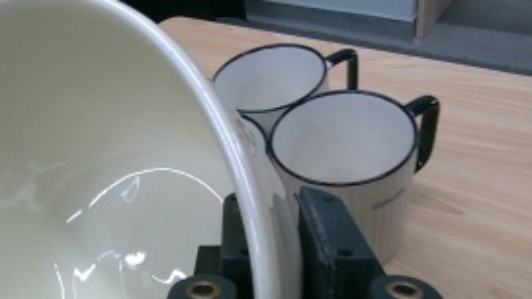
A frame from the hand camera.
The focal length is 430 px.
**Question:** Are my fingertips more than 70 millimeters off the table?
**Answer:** yes

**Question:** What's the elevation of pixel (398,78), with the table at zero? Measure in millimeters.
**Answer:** 0

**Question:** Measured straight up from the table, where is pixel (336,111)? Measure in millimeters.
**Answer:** 84

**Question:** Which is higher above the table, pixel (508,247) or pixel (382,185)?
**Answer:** pixel (382,185)

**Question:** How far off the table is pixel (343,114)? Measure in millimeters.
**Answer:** 82

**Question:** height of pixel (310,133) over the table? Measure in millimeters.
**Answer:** 74

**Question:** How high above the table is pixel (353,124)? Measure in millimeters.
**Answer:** 77

